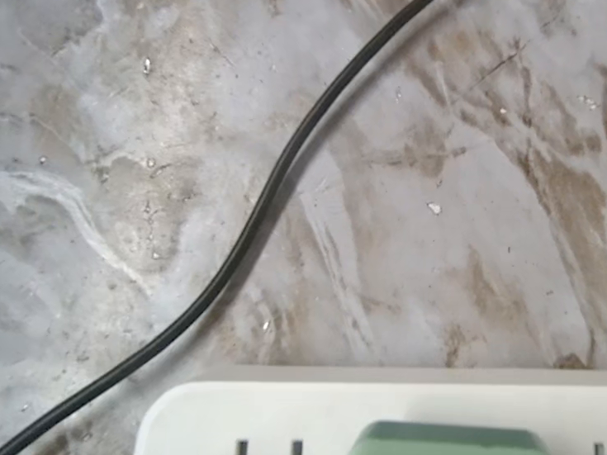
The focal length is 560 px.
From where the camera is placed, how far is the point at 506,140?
0.535 ft

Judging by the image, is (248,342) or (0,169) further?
(0,169)

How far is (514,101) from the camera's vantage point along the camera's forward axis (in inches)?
6.47

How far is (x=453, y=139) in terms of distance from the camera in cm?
16.7

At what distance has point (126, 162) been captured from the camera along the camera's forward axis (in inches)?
7.42

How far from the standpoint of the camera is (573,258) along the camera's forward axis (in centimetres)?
15.3

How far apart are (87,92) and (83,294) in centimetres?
5.8

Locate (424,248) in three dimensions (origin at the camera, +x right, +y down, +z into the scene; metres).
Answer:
(0.037, 0.006, 0.164)

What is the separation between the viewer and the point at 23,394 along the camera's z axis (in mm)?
184

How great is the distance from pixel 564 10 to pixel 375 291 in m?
0.10

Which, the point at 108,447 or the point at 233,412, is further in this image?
the point at 108,447

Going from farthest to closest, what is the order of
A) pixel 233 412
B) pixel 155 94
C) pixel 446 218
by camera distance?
pixel 155 94 > pixel 446 218 > pixel 233 412

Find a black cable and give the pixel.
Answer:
[268,201]

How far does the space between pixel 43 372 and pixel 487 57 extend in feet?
0.52

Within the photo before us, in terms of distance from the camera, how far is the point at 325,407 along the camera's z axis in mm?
132

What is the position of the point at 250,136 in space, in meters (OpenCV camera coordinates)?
(-0.014, -0.026, 0.181)

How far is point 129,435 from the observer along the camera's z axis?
0.575ft

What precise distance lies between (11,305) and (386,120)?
0.392ft
